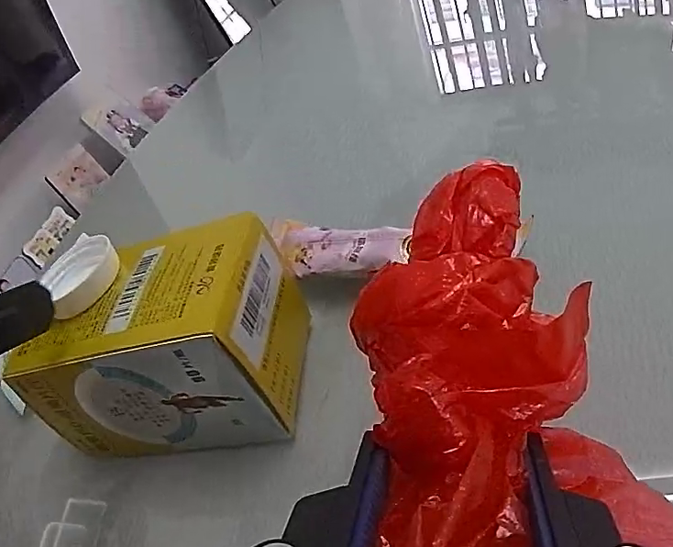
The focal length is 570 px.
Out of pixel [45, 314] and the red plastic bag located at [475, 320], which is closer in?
The red plastic bag located at [475, 320].
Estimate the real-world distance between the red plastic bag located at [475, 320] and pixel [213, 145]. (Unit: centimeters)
40.7 centimeters.
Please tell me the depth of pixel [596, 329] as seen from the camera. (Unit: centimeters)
20.3 centimeters.
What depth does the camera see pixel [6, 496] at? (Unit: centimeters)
25.8 centimeters.
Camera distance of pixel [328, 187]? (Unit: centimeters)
35.2 centimeters.
